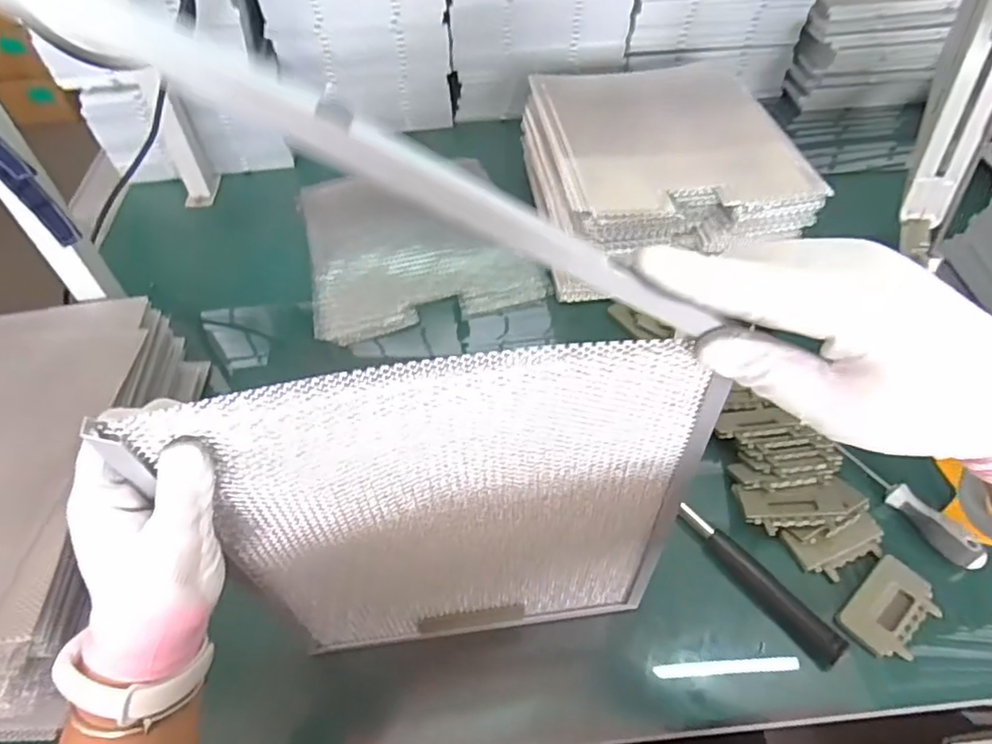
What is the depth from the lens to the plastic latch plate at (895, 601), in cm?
52.1
